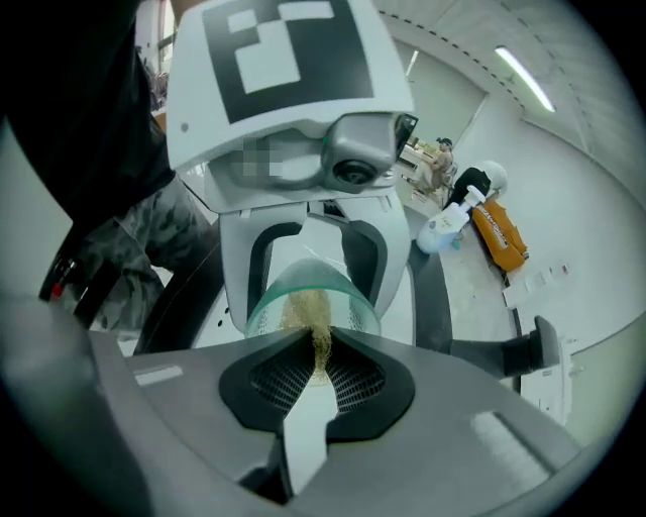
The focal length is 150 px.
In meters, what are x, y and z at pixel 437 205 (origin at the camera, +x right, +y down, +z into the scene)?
(2.111, -0.869, 2.366)

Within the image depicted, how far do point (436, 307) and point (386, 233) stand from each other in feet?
0.848

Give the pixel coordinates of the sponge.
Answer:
(315, 322)

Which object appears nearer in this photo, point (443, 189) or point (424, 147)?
point (443, 189)

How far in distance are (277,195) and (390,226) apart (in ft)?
0.264

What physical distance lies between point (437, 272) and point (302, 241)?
306 mm

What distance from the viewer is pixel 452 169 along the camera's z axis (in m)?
1.880

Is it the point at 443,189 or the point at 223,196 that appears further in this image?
the point at 443,189

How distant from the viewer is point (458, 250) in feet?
5.757

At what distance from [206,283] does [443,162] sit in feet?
10.348

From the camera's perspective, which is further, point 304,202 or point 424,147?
point 424,147

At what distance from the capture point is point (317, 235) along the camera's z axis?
0.283m

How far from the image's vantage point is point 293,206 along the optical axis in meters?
0.094

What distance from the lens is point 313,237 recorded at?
0.278 meters

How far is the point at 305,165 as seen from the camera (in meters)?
0.075

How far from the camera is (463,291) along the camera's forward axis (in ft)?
4.450

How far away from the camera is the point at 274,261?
0.236 m

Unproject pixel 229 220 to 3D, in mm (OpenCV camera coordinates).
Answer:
(-62, -21, 90)
